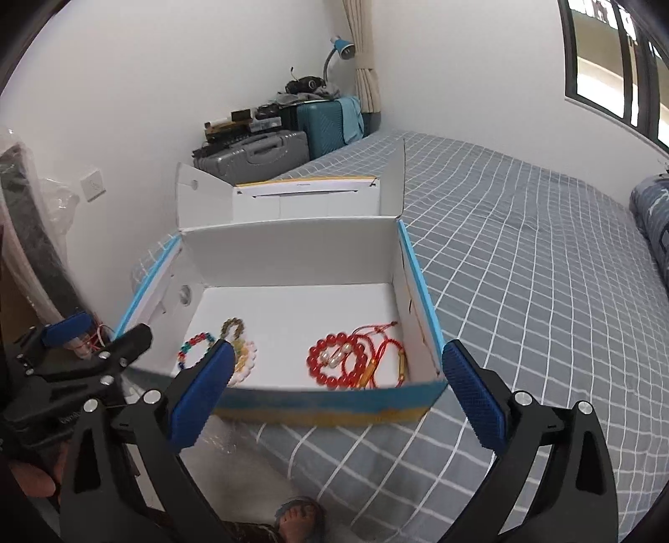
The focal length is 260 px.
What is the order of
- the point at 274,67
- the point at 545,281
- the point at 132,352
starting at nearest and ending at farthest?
the point at 132,352 → the point at 545,281 → the point at 274,67

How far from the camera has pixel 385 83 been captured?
1.089m

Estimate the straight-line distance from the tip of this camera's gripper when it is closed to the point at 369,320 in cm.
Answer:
23.3

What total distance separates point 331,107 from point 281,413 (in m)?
1.188

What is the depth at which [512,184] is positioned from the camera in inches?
30.88

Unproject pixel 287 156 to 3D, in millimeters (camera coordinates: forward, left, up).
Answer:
(953, 220, 468)

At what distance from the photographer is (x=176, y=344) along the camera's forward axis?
31.4 cm

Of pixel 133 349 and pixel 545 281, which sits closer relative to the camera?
pixel 133 349

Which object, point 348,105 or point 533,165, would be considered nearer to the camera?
point 533,165

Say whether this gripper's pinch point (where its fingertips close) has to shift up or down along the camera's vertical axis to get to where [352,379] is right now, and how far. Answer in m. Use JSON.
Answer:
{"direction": "down", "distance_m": 0.090}

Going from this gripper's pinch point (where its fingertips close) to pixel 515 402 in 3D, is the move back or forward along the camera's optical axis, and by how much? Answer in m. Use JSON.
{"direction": "back", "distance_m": 0.070}

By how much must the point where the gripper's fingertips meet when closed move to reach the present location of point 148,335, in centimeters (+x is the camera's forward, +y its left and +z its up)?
(0.5, 13.2, -0.7)

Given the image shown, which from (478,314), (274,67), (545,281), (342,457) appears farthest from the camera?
(274,67)

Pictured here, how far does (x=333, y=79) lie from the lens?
1.158 metres

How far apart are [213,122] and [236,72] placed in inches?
11.59

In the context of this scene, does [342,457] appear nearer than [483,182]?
Yes

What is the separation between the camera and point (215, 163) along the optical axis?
74.5 centimetres

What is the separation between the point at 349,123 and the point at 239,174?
628mm

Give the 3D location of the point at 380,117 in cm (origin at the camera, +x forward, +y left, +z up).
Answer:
(124.3, -21.4, 86.3)

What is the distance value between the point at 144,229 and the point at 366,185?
2.918 ft

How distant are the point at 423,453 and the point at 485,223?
568mm

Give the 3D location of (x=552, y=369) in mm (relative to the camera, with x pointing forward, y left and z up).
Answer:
(255, -299, -138)

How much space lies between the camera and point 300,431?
24.1cm

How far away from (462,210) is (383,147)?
585 millimetres

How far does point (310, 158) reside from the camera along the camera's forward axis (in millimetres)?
1074

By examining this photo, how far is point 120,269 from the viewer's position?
0.764 metres

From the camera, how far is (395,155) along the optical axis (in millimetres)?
377
